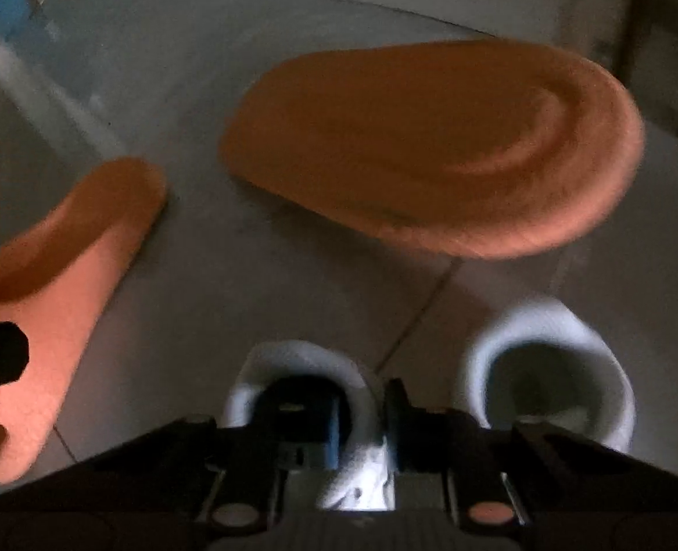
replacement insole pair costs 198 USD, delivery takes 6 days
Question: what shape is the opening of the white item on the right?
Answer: roughly round

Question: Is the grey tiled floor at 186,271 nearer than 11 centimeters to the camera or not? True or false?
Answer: False

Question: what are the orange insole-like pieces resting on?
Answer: They are resting on the grey tiled floor.

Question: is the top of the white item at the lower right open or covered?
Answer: open

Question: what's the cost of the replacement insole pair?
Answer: 198 USD

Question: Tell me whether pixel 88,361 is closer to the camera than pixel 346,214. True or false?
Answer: False

